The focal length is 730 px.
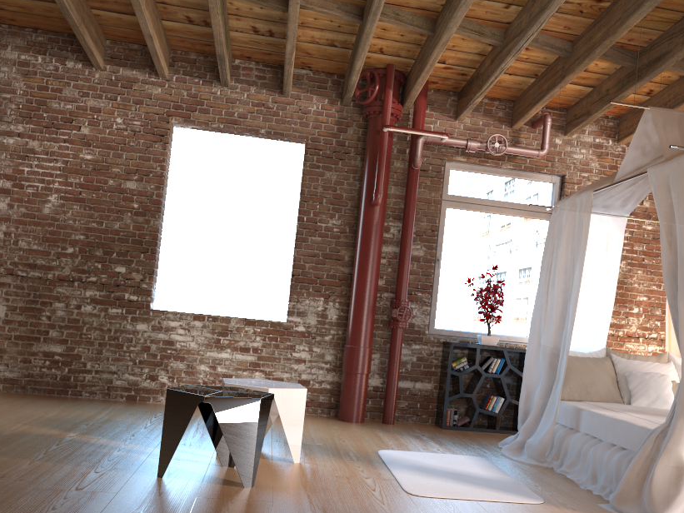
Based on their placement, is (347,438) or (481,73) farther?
(481,73)

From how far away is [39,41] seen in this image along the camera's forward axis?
7.18 metres

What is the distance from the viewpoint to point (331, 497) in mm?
3894

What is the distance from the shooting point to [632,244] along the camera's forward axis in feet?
25.0

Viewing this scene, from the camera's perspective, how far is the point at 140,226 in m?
7.13

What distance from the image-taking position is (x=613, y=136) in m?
7.68

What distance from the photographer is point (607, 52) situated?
6.09 meters

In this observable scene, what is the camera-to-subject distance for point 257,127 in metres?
7.31

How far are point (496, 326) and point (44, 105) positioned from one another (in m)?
4.87

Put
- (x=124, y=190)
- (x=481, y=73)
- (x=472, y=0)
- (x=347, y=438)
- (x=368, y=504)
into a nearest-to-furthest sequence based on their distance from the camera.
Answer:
(x=368, y=504)
(x=472, y=0)
(x=347, y=438)
(x=481, y=73)
(x=124, y=190)

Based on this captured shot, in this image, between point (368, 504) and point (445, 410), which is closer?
point (368, 504)

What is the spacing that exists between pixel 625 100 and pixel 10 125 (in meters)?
5.87

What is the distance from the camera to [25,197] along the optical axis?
7.05 m

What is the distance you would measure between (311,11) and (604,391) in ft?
12.8

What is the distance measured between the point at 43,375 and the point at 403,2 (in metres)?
4.60

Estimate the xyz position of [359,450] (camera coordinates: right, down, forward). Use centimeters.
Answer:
(14, 145, 543)

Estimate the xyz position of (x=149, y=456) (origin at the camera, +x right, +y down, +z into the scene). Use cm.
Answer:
(-118, 124, 456)

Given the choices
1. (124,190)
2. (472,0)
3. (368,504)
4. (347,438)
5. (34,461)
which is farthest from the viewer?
(124,190)

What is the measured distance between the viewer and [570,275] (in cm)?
571

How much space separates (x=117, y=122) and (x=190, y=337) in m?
2.15

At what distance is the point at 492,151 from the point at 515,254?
113 cm

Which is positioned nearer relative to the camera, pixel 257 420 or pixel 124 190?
pixel 257 420

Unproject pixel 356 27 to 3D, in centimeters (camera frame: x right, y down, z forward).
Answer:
(12, -193, 635)
